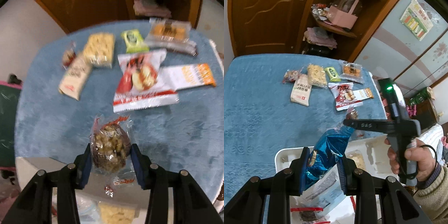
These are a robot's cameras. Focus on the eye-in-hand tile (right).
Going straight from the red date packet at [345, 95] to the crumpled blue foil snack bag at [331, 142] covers 11.1 inches.
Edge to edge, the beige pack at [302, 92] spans 2.3 inches.
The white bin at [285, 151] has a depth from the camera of 8.3 inches.
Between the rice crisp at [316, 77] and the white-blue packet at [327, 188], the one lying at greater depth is the rice crisp.
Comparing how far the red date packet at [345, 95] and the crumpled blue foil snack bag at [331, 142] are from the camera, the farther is the red date packet.
